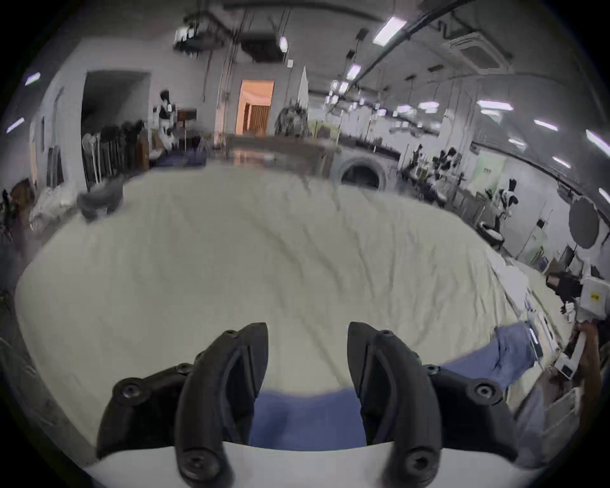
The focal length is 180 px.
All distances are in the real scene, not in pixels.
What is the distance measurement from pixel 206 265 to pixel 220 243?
67 mm

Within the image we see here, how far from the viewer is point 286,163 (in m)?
1.425

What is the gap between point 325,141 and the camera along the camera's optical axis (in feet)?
4.392

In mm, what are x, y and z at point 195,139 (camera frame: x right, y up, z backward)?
(-3099, 2954, -3936)

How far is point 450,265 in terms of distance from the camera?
0.463m

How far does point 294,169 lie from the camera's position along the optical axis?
1454mm

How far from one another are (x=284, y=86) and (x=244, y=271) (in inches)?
257.99

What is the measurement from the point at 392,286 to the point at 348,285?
0.108m

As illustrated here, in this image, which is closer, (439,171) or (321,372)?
(321,372)

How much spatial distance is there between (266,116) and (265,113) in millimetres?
112

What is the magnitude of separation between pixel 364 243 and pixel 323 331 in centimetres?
28.8

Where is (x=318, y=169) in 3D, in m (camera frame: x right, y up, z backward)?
(0.111, 0.632, -1.436)

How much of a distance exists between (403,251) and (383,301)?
0.229 metres

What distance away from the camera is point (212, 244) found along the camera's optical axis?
0.350 m

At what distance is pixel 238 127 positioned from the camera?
204.50 inches

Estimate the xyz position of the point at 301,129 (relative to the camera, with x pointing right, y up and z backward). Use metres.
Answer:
(-0.025, 0.875, -1.197)

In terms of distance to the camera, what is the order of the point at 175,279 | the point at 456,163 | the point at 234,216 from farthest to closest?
the point at 456,163
the point at 234,216
the point at 175,279

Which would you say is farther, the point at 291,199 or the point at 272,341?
the point at 291,199

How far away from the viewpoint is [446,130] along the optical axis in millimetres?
4286

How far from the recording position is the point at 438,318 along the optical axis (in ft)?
0.968

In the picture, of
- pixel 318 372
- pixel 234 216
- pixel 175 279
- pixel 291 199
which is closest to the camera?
pixel 318 372

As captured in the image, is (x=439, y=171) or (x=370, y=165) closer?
(x=370, y=165)

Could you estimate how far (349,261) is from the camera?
398mm
